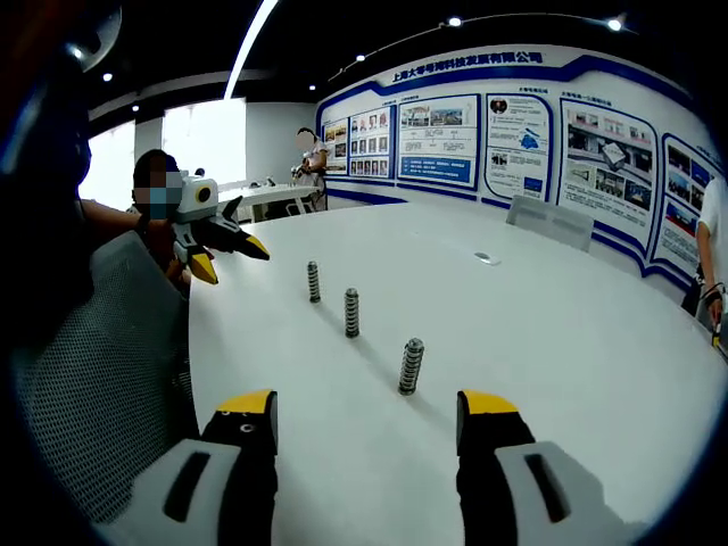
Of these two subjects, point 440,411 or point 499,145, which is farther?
point 499,145

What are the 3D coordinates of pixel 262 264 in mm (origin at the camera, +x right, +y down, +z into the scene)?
(-218, -34, 461)

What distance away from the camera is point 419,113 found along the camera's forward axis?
7.513 ft

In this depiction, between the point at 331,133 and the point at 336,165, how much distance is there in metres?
0.667

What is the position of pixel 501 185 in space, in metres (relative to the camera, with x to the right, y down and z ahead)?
(1.238, -0.885, 1.871)

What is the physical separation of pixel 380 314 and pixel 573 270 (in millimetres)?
590

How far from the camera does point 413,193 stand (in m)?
2.799

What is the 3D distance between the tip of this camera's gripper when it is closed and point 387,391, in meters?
0.086

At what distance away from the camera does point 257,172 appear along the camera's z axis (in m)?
3.840

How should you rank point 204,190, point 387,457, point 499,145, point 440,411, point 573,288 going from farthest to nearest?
point 499,145, point 573,288, point 204,190, point 440,411, point 387,457

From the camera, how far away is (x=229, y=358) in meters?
0.224

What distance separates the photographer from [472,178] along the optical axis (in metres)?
2.086

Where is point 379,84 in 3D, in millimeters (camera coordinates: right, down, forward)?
(157, -2803, 2588)

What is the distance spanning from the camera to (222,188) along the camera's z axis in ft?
11.589

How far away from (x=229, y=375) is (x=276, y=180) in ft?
15.378

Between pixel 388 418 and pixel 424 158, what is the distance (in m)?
2.831

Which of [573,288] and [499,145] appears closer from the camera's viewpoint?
[573,288]

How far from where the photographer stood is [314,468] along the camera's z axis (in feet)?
0.430

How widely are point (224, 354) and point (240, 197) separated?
25.73 inches

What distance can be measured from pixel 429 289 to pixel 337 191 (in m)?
4.155

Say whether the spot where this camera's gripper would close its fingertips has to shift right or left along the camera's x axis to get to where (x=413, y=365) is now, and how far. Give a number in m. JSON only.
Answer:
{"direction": "right", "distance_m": 0.032}

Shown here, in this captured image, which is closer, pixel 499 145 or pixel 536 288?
pixel 536 288

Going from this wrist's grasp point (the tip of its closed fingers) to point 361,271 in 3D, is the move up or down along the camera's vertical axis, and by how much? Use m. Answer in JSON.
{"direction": "up", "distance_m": 0.079}

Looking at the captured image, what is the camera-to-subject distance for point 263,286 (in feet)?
1.235

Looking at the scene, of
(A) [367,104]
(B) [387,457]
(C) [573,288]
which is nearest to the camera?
(B) [387,457]

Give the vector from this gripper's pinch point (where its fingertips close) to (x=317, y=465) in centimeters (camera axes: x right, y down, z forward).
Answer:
(-4.0, 7.2, 0.8)

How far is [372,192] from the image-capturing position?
3397mm
